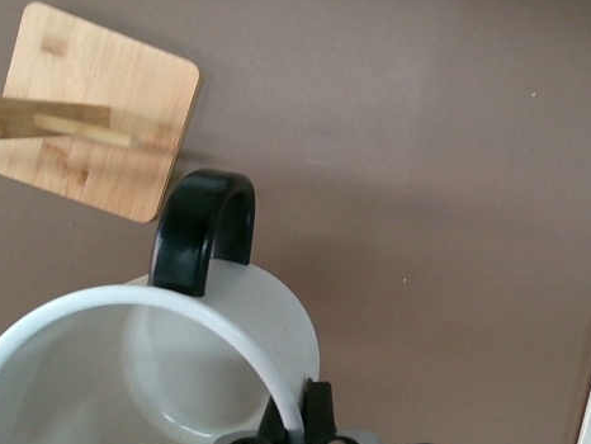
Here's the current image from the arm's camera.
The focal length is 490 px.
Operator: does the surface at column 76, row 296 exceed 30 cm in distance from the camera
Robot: no
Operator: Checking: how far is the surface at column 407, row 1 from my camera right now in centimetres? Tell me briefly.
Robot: It's 44.8 cm away.
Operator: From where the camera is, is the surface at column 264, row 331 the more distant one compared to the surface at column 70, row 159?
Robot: no
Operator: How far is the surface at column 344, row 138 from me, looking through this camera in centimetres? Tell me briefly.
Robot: Maybe 47.4 cm.
